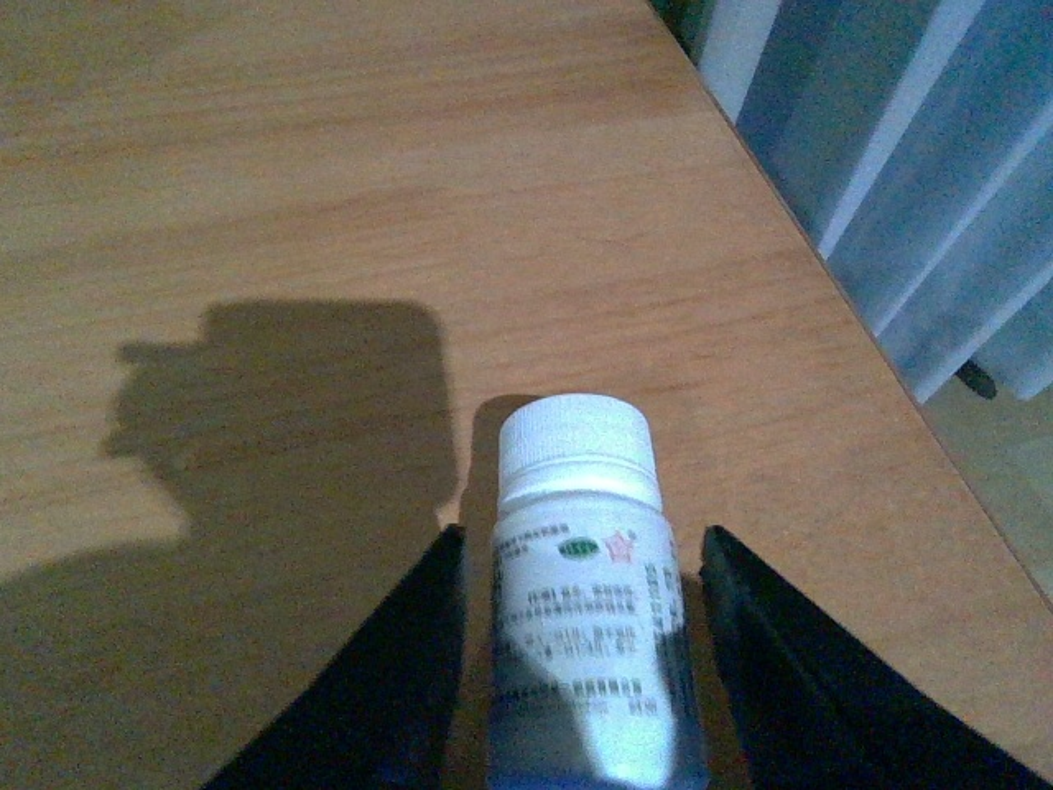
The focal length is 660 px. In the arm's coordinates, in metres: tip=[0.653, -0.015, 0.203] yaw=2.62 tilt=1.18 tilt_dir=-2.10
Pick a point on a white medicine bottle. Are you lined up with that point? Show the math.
White medicine bottle: at (579, 576)
Spot straight below the gripper: (578, 549)
Error right in the image ≈ -0.001 m
Error up in the image ≈ -0.009 m
Image right, in the arm's axes = (cos(yaw), sin(yaw)) = (cos(2.62), sin(2.62)) = (-0.867, 0.498)
Image up, in the arm's axes = (-sin(yaw), cos(yaw)) = (-0.498, -0.867)
Move = error right · image right + error up · image up = -0.001 · (-0.867, 0.498) + (-0.009) · (-0.498, -0.867) = (0.005, 0.007) m
Target = tip + move = (0.653, -0.015) + (0.005, 0.007) = (0.658, -0.008) m
Length of the move = √(0.005² + 0.007²) = 0.009 m
Lined up (within 0.02 m)? 0.009 < 0.02, so yes
